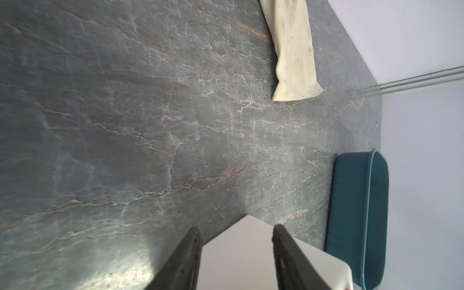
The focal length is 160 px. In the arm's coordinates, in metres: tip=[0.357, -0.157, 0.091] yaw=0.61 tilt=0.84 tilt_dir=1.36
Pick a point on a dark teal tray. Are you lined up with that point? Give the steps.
Dark teal tray: at (356, 227)
Going straight down, the gripper lands at: (184, 204)
Gap right in the image ≈ 0.285 m
Gap up in the image ≈ -0.075 m
Image right, in the arm's axes = (cos(yaw), sin(yaw)) = (cos(0.61), sin(0.61)) = (0.820, 0.573)
Image up, in the arm's axes = (-sin(yaw), cos(yaw)) = (-0.573, 0.820)
Move = gap right · image right + gap up · image up = 0.285 · (0.820, 0.573) + (-0.075) · (-0.573, 0.820) = (0.277, 0.102) m
Goal = tip + move = (0.357, -0.157) + (0.277, 0.102) = (0.634, -0.055) m
Length of the move = √(0.277² + 0.102²) = 0.295 m
Lined up (within 0.02 m)? 0.295 ≥ 0.02, so no
